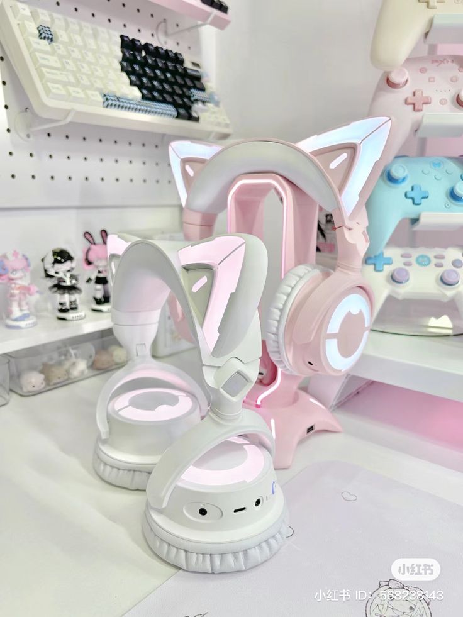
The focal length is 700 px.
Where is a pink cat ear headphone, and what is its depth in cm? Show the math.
Location: (302, 185)
Edge pixels: (264, 139), (345, 372)
Size in the image = √((345 − 264)² + (372 − 139)²) = 247 px
Physical size ≈ 18.6 cm
Depth = focal length × physical size / size in the image = 700 × 18.6 / 247 = 52.7 cm
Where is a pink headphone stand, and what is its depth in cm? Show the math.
Location: (295, 251)
Edge pixels: (270, 173), (290, 463)
Size in the image = √((290 − 270)² + (463 − 173)²) = 291 px
Physical size ≈ 23.4 cm
Depth = focal length × physical size / size in the image = 700 × 23.4 / 291 = 56.3 cm
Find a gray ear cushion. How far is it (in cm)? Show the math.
Location: (215, 558)
Edge pixels: (151, 548), (277, 551)
Size in the image = √((277 − 151)² + (551 − 548)²) = 126 px
Physical size ≈ 7.8 cm
Depth = focal length × physical size / size in the image = 700 × 7.8 / 126 = 43.3 cm
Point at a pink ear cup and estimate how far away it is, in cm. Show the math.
Location: (320, 321)
Edge pixels: (297, 374), (341, 272)
Size in the image = √((341 − 297)² + (374 − 272)²) = 111 px
Physical size ≈ 8.3 cm
Depth = focal length × physical size / size in the image = 700 × 8.3 / 111 = 52.3 cm
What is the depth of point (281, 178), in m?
0.53
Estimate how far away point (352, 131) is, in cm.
51.7
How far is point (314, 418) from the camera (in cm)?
58.3
